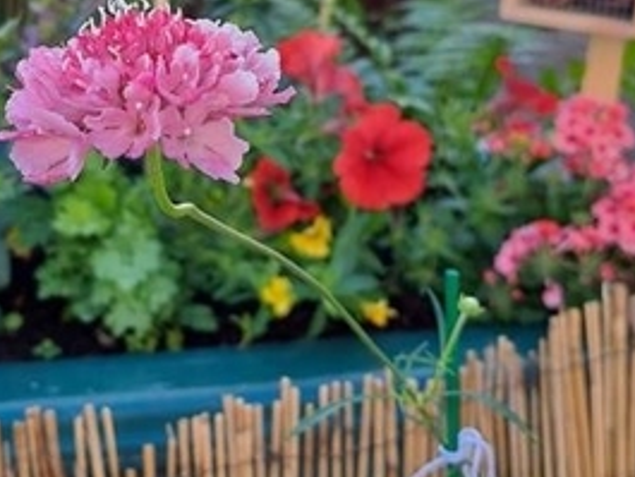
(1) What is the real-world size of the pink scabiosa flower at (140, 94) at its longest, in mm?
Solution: 64
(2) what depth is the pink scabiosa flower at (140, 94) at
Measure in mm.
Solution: 437
